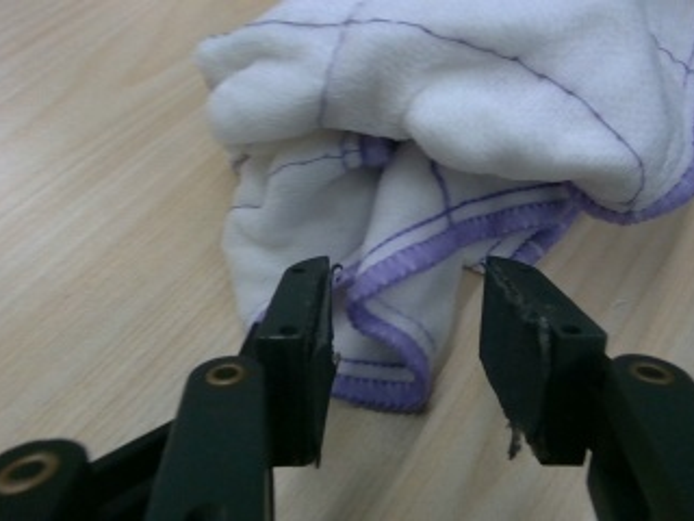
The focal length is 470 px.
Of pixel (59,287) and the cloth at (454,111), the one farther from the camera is pixel (59,287).
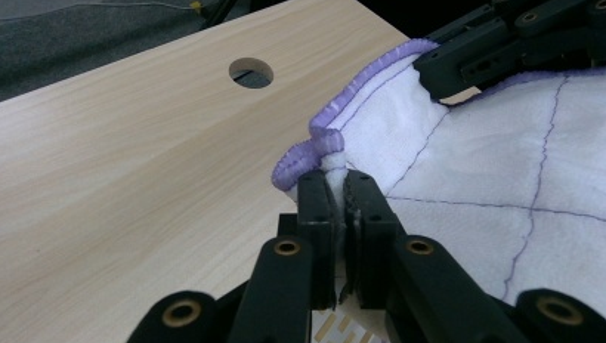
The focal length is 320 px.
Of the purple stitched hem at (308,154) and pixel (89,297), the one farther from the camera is pixel (89,297).
